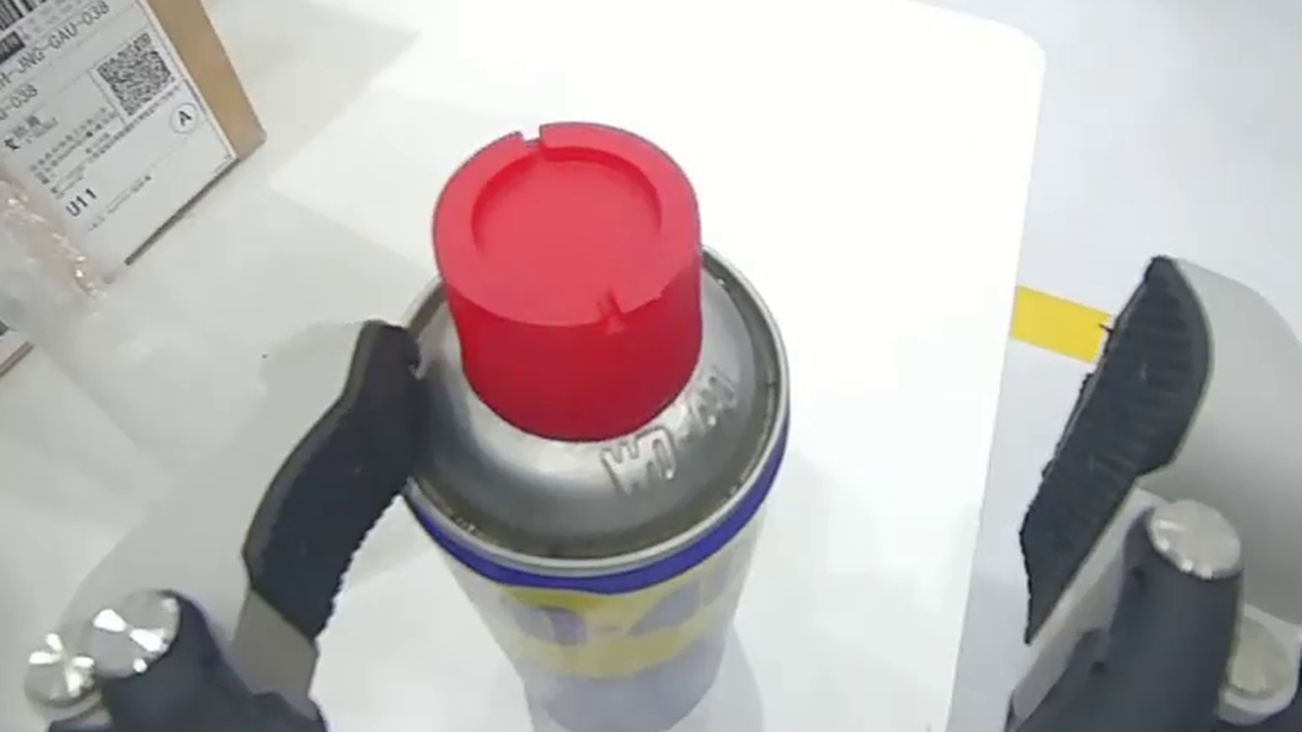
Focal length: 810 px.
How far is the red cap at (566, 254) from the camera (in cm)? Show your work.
Actual size ≈ 4.1 cm
Edge pixels: (564, 123), (570, 440)
Size in pixels = sqrt((570 - 564)^2 + (440 - 123)^2) = 317 px
Depth = focal length * actual size / size in pixels = 810 * 4.1 / 317 = 10.5 cm
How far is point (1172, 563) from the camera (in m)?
0.073
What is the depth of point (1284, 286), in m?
1.233
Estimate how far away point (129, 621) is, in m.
0.071
